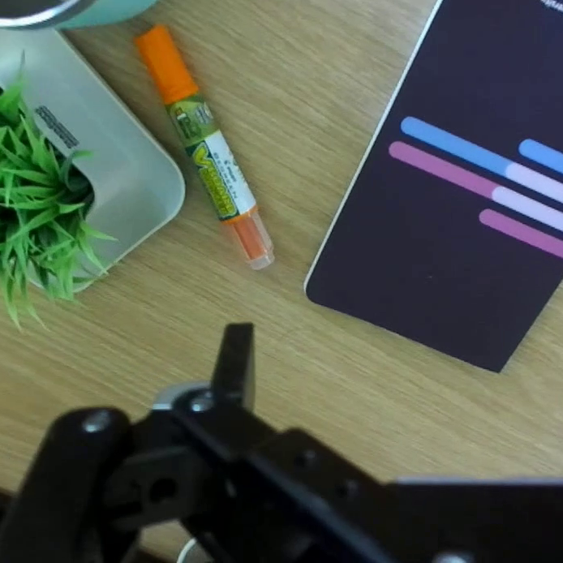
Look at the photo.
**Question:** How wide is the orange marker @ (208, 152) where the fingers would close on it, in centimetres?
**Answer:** 1.9 cm

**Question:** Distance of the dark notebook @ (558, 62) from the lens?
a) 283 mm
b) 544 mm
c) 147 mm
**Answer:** a)

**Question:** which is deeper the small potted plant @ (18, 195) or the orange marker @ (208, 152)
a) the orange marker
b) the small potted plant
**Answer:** a)

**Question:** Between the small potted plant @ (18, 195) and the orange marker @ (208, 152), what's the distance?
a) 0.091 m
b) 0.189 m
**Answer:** a)

